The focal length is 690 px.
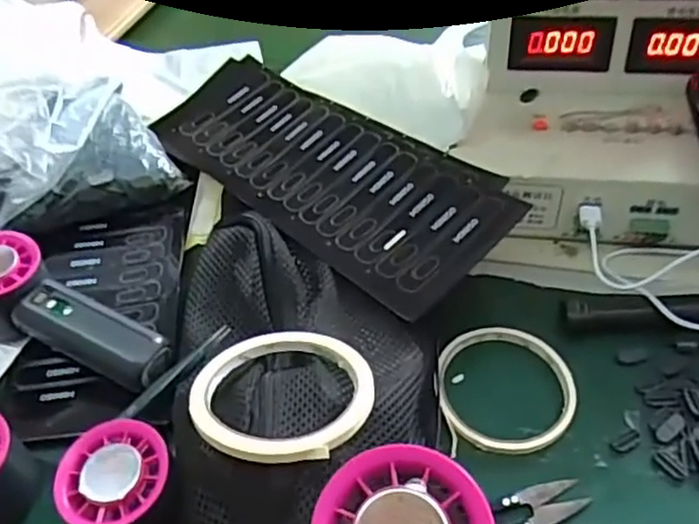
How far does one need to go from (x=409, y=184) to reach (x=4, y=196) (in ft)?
0.977

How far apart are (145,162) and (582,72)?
35.6 cm

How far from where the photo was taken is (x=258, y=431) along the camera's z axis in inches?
13.55

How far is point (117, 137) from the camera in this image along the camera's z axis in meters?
0.549

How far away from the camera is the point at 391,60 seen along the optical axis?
22.26 inches

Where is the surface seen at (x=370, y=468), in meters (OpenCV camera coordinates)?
(0.007, 0.069, 0.230)

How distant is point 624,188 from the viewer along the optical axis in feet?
1.596

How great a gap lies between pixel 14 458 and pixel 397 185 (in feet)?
0.980

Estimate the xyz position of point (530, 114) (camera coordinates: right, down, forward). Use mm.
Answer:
(141, -115, 542)

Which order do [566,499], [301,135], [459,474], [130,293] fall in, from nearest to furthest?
[459,474], [566,499], [130,293], [301,135]

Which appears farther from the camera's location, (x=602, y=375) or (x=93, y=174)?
(x=93, y=174)

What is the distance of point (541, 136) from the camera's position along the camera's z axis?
0.520 metres

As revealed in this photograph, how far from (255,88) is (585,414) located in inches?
14.76

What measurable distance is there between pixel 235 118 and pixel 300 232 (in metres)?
0.154

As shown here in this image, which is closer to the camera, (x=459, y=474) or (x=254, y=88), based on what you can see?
(x=459, y=474)

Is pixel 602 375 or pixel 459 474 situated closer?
pixel 459 474

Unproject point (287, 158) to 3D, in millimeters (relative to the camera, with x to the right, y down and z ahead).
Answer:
(-48, -80, 537)

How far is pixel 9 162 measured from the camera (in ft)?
1.644

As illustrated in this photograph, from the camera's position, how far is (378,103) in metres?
0.548

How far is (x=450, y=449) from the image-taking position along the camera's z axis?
402mm

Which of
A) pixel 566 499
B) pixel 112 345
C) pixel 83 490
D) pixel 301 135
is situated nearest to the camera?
pixel 83 490

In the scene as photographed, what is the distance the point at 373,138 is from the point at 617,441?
0.272 meters

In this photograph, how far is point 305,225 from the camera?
1.595 feet
